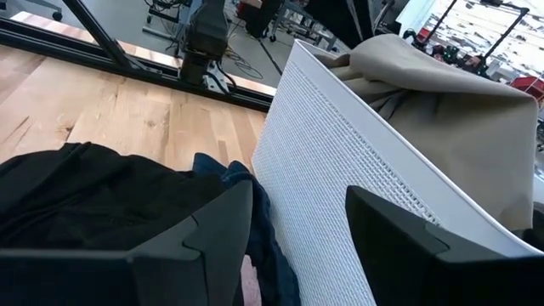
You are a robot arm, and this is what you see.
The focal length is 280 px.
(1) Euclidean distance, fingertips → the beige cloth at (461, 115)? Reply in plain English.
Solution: Straight-line range from the fingertips to the beige cloth: 8.8 inches.
